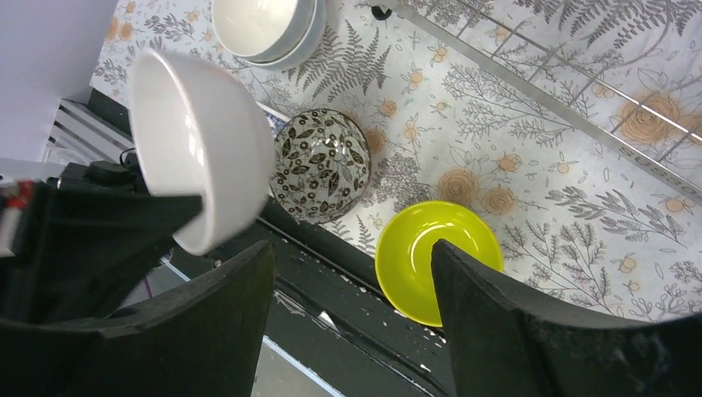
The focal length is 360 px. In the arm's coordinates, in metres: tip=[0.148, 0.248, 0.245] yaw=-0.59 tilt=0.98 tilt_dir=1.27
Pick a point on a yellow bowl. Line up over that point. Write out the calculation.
Yellow bowl: pixel (432, 221)
Going straight down, the gripper lands at: (445, 231)
Offset right in the picture: about -0.010 m
Offset up in the picture: about 0.009 m
Picture right, in the arm's axes = (cos(yaw), sin(yaw)) = (cos(-0.59), sin(-0.59)) = (0.831, -0.556)
Picture up, in the arm's axes = (-sin(yaw), cos(yaw)) = (0.556, 0.831)
Move = offset right * picture right + offset up * picture up = -0.010 * (0.831, -0.556) + 0.009 * (0.556, 0.831) = (-0.003, 0.013) m
Target = tip + move = (0.148, 0.248) + (-0.003, 0.013) = (0.145, 0.261) m
Distance to move = sqrt((-0.003)^2 + 0.013^2) = 0.013 m
Already lined up (within 0.02 m)? 0.013 < 0.02, so yes
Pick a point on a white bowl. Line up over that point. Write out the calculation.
White bowl: pixel (200, 130)
Going straight down, the gripper lands at: (445, 231)
Offset right in the picture: about -0.061 m
Offset up in the picture: about 0.050 m
Picture right, in the arm's axes = (cos(yaw), sin(yaw)) = (cos(-0.59), sin(-0.59)) = (0.831, -0.556)
Picture up, in the arm's axes = (-sin(yaw), cos(yaw)) = (0.556, 0.831)
Move = offset right * picture right + offset up * picture up = -0.061 * (0.831, -0.556) + 0.050 * (0.556, 0.831) = (-0.023, 0.075) m
Target = tip + move = (0.148, 0.248) + (-0.023, 0.075) = (0.125, 0.323) m
Distance to move = sqrt((-0.023)^2 + 0.075^2) = 0.078 m
Already lined up (within 0.02 m)? 0.078 >= 0.02, so no
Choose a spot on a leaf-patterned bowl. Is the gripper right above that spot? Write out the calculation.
Leaf-patterned bowl: pixel (320, 177)
Going straight down, the gripper lands at: (445, 231)
Offset right in the picture: about -0.137 m
Offset up in the picture: about 0.060 m
Picture right, in the arm's axes = (cos(yaw), sin(yaw)) = (cos(-0.59), sin(-0.59)) = (0.831, -0.556)
Picture up, in the arm's axes = (-sin(yaw), cos(yaw)) = (0.556, 0.831)
Move = offset right * picture right + offset up * picture up = -0.137 * (0.831, -0.556) + 0.060 * (0.556, 0.831) = (-0.080, 0.126) m
Target = tip + move = (0.148, 0.248) + (-0.080, 0.126) = (0.068, 0.374) m
Distance to move = sqrt((-0.080)^2 + 0.126^2) = 0.149 m
Lined up (within 0.02 m)? 0.149 >= 0.02, so no
